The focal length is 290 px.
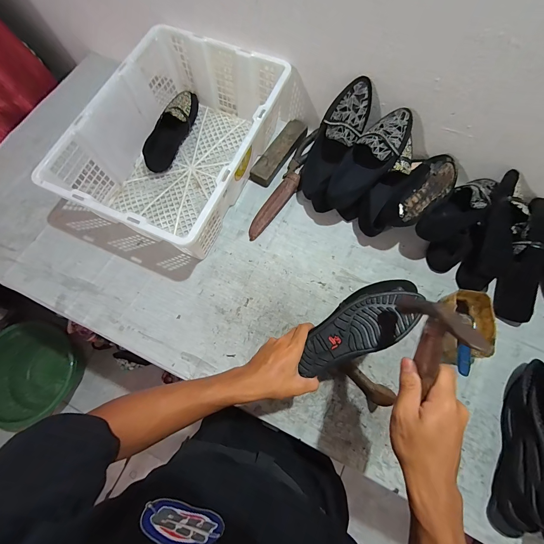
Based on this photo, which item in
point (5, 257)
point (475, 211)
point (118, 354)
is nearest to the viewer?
point (475, 211)

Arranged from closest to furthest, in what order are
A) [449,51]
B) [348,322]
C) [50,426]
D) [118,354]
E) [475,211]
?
[50,426], [348,322], [449,51], [475,211], [118,354]

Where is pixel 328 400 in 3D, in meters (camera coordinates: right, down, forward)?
(0.109, 0.250, 0.561)

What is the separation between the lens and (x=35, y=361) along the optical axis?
125.1 cm

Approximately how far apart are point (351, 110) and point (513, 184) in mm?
360

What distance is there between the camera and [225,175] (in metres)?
0.535

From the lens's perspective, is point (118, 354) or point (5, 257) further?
point (118, 354)

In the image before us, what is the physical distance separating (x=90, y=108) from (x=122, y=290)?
14.96 inches

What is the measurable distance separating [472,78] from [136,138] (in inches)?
28.23

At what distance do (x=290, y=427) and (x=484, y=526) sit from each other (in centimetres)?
35.8

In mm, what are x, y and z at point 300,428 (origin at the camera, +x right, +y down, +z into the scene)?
(53, 295, 544)

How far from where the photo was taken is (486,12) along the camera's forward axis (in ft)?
1.422

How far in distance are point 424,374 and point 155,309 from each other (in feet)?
1.700

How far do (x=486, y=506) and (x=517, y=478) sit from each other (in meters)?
0.080

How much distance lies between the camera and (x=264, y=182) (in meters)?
0.707

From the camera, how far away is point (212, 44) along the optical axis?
0.645 metres

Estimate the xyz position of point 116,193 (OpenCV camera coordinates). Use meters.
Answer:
(-0.385, -0.195, 0.715)

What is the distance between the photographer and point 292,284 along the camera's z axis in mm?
641

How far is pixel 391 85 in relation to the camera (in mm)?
567

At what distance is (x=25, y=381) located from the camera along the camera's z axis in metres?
1.227

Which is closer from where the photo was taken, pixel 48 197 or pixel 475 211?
pixel 475 211

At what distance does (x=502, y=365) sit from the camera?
1.900 ft
